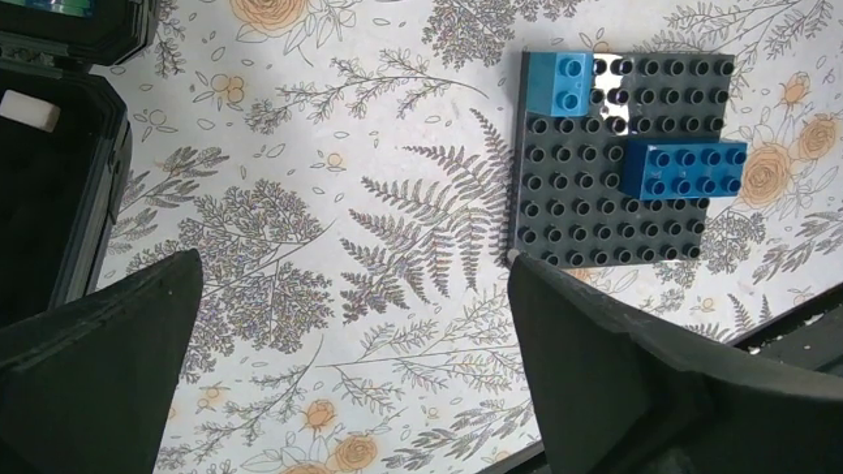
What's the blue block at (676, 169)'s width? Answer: 32 mm
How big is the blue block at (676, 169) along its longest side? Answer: 68 mm
